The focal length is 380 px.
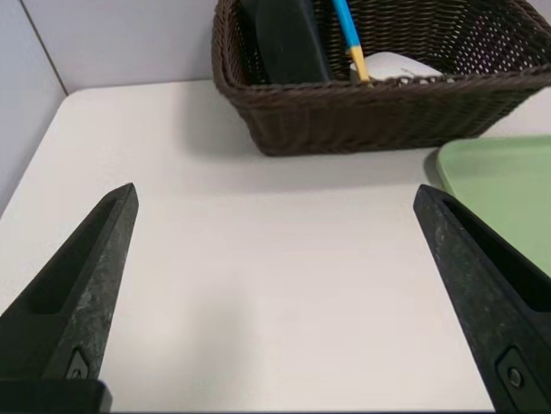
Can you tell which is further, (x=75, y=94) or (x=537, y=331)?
(x=75, y=94)

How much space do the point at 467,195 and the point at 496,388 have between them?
30.3 cm

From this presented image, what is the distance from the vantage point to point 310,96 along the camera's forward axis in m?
0.302

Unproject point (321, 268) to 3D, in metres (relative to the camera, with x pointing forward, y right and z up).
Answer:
(0.313, 0.037, -0.050)

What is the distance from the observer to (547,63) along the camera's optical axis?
0.335 m

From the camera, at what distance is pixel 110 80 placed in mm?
491

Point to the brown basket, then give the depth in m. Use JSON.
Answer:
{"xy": [386, 108], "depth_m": 0.332}

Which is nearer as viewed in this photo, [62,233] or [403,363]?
[403,363]

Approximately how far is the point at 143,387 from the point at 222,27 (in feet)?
1.062

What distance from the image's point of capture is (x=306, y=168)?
1.274ft

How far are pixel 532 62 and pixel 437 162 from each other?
0.377 ft

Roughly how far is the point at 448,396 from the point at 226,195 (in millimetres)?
237

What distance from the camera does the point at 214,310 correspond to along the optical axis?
0.292 meters

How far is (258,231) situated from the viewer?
13.32 inches

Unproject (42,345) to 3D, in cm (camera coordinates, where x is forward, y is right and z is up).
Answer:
(6.3, -4.1, -2.4)

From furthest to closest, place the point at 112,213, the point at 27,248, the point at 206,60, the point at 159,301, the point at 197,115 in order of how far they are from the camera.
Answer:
the point at 206,60 → the point at 197,115 → the point at 27,248 → the point at 159,301 → the point at 112,213

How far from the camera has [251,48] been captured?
441 mm

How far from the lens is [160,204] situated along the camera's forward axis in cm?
36.1
